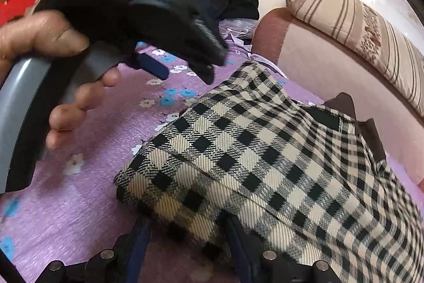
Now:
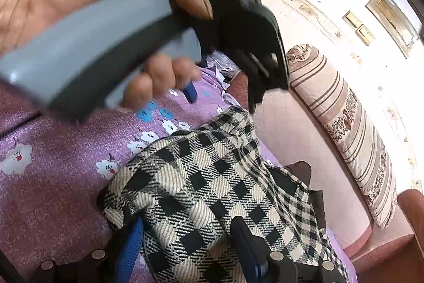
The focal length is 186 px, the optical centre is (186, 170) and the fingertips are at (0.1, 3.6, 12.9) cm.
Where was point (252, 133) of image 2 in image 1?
[270, 79]
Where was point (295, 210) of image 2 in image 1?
[339, 142]
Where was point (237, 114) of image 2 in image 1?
[246, 67]
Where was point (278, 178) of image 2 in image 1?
[317, 114]
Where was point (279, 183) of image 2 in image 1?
[320, 120]
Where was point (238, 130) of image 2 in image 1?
[248, 81]
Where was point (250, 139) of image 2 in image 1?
[270, 85]
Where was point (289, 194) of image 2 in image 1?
[331, 128]
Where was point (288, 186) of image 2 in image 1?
[329, 121]
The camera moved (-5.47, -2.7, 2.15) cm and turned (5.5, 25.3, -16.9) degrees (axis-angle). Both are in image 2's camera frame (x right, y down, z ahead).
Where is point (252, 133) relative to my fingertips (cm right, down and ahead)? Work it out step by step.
Same point in image 1: (270, 79)
Lens distortion: too large to triangulate
Depth ≈ 25.7 cm
Right of the camera ≈ 9.6 cm
Down from the camera ≈ -5.4 cm
From the fingertips = (right, down, depth) - fingertips = (9.6, -5.4, 25.7) - (0.1, 3.6, 12.9) = (9.5, -9.0, 12.8) cm
Is that point where the fingertips would close? no
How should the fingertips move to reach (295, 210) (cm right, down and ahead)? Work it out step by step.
Same point in image 1: (339, 142)
Lens distortion: too large to triangulate
Depth ≈ 23.3 cm
Right of the camera ≈ 15.7 cm
Down from the camera ≈ 5.8 cm
From the fingertips = (right, down, depth) - fingertips = (15.7, 5.8, 23.3) - (0.1, 3.6, 12.9) = (15.6, 2.2, 10.4) cm
Is that point where the fingertips would close? no
